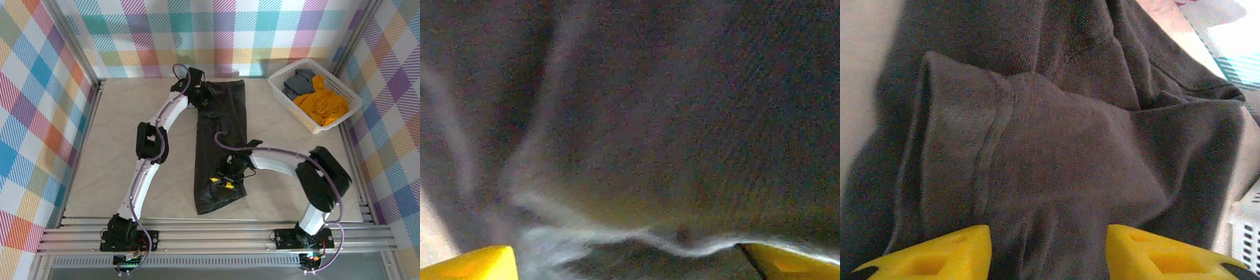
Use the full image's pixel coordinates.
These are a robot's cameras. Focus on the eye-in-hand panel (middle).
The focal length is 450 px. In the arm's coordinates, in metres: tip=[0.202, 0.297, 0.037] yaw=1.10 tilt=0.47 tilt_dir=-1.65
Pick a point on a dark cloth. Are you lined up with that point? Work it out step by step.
Dark cloth: at (713, 27)
Spot straight below the gripper: (661, 192)
Offset right in the picture: about 0.006 m
Offset up in the picture: about 0.042 m
Picture right, in the arm's axes = (cos(yaw), sin(yaw)) = (cos(1.10), sin(1.10)) = (0.454, 0.891)
Picture up, in the arm's axes = (-sin(yaw), cos(yaw)) = (-0.891, 0.454)
Move = offset right * picture right + offset up * picture up = 0.006 * (0.454, 0.891) + 0.042 * (-0.891, 0.454) = (-0.035, 0.024) m
New position = tip + move = (0.202, 0.297) + (-0.035, 0.024) = (0.167, 0.321) m
Distance to move = sqrt((-0.035)^2 + 0.024^2) = 0.042 m
Lined up (within 0.02 m)? 0.042 >= 0.02, so no
